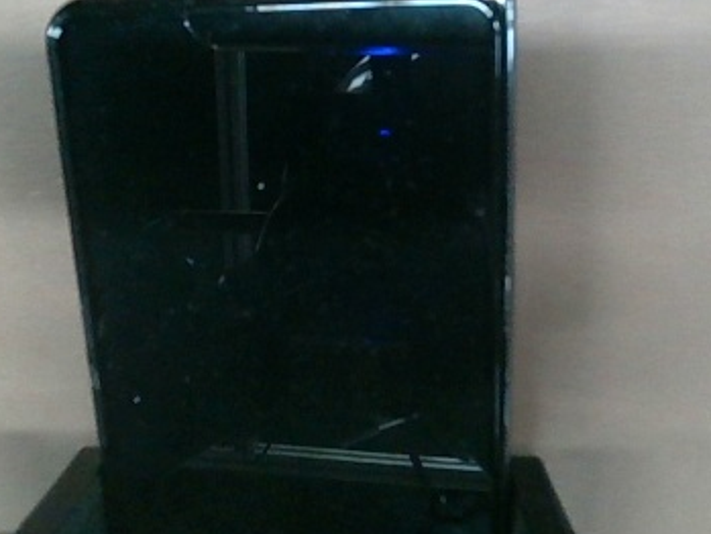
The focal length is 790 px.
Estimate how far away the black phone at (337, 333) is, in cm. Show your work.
Real size ≈ 7.2 cm
Endpoints: (88, 338), (508, 330)
Apparent size = √((508 - 88)² + (338 - 330)²) = 420 px
Distance = focal length · real size / apparent size = 790 · 7.2 / 420 = 13.5 cm
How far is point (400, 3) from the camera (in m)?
0.115
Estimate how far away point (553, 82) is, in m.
0.130
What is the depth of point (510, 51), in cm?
11.6
